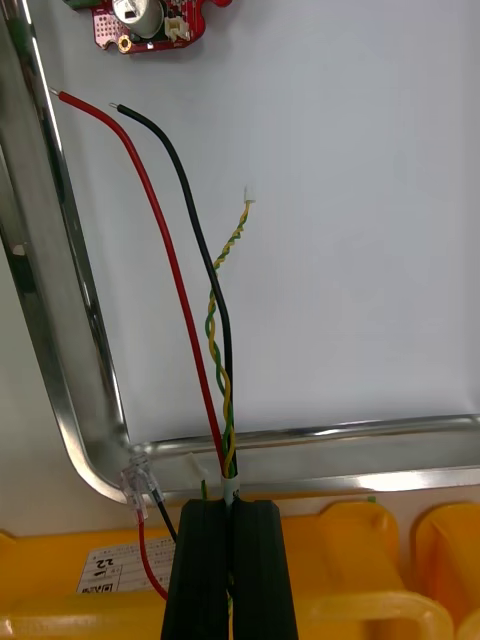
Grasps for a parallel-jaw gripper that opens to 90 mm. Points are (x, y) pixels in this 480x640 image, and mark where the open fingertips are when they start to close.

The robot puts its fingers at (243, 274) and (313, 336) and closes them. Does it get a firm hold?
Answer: No

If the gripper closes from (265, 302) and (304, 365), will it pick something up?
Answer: No

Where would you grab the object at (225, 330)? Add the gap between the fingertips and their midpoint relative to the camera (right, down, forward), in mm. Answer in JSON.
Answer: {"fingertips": [[187, 362], [259, 351]], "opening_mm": 39, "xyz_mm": [-5, 20, 209]}

